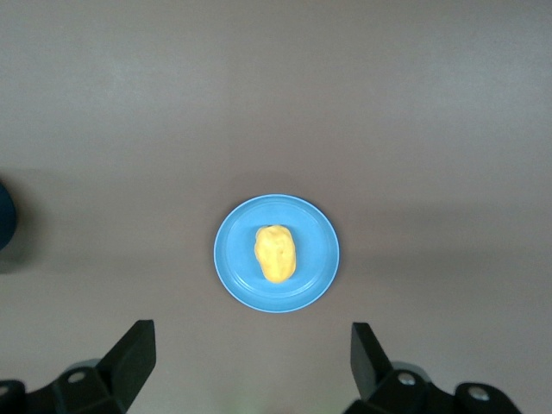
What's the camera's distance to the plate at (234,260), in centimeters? Roughly 54.5 cm from the viewpoint.
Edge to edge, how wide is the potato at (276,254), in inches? About 2.3 in.
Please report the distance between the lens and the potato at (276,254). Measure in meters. 0.493 m or so.
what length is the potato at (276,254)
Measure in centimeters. Around 8.6 cm long.
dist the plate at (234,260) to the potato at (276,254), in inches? The distance is about 3.5 in.
